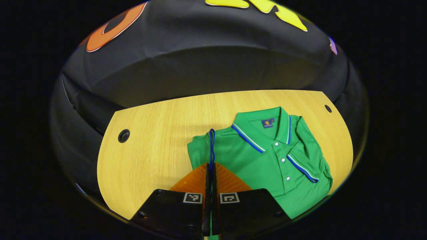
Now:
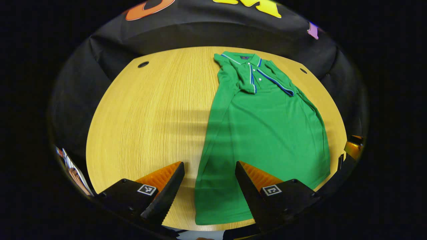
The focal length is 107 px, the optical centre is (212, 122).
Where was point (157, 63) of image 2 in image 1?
[142, 133]
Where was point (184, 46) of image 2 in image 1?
[174, 95]
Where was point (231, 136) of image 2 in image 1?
out of view
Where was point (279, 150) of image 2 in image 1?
out of view
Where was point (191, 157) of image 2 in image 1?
out of view
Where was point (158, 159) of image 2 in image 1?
out of view
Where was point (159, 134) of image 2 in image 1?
out of view
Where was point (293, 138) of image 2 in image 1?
out of view
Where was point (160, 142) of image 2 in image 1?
out of view
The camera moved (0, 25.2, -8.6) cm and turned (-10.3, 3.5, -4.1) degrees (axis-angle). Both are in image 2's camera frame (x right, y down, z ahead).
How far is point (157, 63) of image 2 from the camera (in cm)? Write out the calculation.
Match in image 1: (142, 133)
Lens distortion: too large to triangulate
Depth ≈ 32.3 cm
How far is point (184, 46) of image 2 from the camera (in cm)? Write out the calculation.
Match in image 1: (174, 95)
Lens distortion: too large to triangulate
Depth ≈ 37.8 cm
